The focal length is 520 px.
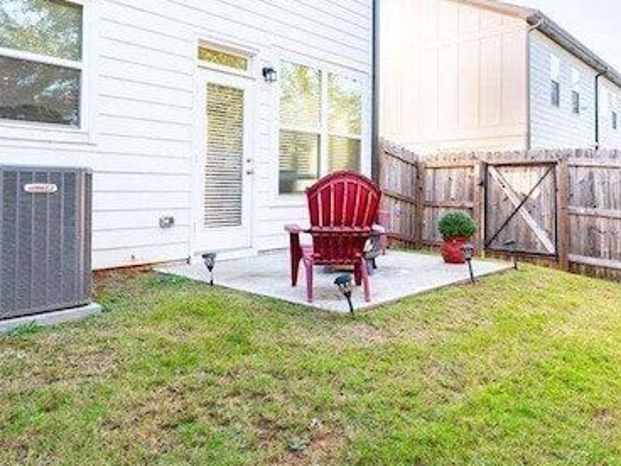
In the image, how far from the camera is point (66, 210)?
339 centimetres

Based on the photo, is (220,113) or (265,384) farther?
(220,113)

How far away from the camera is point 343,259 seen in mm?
4197

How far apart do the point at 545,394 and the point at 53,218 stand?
309cm

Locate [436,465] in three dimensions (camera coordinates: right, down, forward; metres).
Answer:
(0.51, 0.93, 2.07)

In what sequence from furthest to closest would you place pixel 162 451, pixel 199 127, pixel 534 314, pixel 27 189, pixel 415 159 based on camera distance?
pixel 415 159 > pixel 199 127 > pixel 534 314 > pixel 27 189 > pixel 162 451

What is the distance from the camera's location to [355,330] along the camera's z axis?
3428 mm

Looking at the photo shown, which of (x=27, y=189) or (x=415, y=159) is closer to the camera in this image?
(x=27, y=189)

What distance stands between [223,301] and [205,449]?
1.85 metres

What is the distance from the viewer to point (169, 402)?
2385mm

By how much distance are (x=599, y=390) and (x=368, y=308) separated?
5.16ft

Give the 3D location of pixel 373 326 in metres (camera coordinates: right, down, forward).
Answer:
(0.43, 0.64, 3.52)

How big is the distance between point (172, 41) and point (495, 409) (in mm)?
4723

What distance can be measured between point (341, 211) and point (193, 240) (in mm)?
2047

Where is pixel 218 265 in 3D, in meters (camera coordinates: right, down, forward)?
(-0.96, 0.35, 5.50)

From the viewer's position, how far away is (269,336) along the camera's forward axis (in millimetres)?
3216

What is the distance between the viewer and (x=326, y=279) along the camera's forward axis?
4851mm

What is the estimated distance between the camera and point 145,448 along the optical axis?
204cm

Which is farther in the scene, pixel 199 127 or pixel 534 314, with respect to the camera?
pixel 199 127

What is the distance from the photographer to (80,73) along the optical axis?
187 inches

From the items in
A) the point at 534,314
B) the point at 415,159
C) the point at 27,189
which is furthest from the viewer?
the point at 415,159

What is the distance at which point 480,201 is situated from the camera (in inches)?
330

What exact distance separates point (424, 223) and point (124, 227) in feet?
17.8
